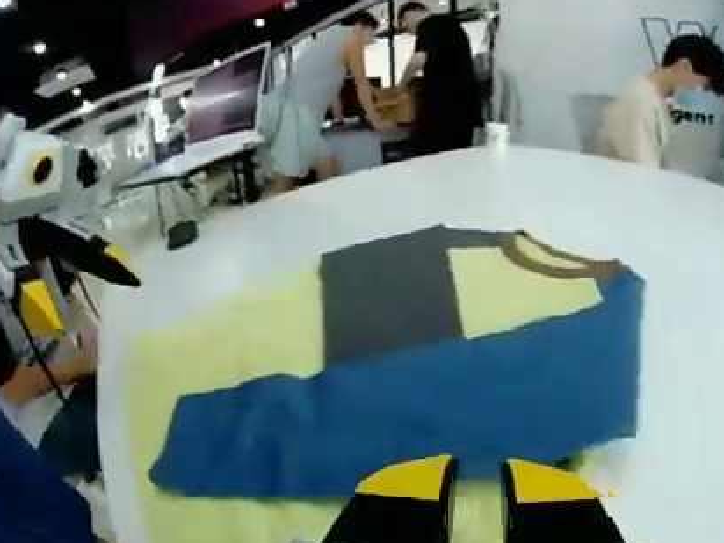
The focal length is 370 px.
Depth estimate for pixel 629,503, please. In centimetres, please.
11.6 centimetres

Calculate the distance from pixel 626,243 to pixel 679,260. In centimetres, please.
8.1 centimetres

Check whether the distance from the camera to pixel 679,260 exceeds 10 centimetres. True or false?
true

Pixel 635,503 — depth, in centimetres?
11.4 centimetres

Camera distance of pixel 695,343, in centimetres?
17.9 centimetres

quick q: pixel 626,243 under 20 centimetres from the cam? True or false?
false

